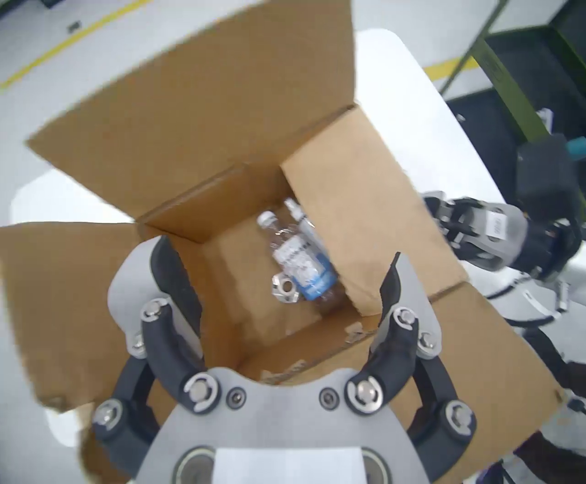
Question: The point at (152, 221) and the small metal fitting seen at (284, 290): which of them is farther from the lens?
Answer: The small metal fitting seen at (284, 290) sits farther back.

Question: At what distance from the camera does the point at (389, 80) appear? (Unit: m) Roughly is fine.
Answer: Approximately 0.43 meters.

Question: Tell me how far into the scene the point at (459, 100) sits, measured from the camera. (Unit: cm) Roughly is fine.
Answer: I'd estimate 94 centimeters.

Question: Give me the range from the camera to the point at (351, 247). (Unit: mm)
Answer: It's roughly 253 millimeters from the lens.

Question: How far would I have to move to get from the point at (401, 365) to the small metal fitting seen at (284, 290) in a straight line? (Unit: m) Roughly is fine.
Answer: It's about 0.31 meters.

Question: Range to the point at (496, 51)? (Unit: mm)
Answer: Around 617 millimeters.

